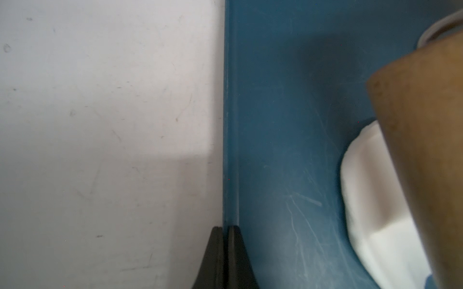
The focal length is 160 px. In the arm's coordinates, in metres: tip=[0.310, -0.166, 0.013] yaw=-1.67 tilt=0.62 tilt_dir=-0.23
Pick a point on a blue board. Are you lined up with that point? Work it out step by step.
Blue board: at (306, 51)
Where the gripper would land, going straight down: (228, 232)
Error right in the picture: about 0.052 m
Error up in the picture: about 0.109 m
Picture right, in the arm's axes = (cos(yaw), sin(yaw)) = (cos(-1.67), sin(-1.67)) = (-0.099, -0.995)
Picture up, in the arm's axes = (-sin(yaw), cos(yaw)) = (0.995, -0.099)
Move = error right * picture right + error up * picture up = 0.052 * (-0.099, -0.995) + 0.109 * (0.995, -0.099) = (0.103, -0.063) m
Target = tip + move = (0.310, -0.166) + (0.103, -0.063) = (0.413, -0.229) m
Length of the move = sqrt(0.103^2 + (-0.063)^2) = 0.121 m
Lined up (within 0.02 m)? 0.121 >= 0.02, so no
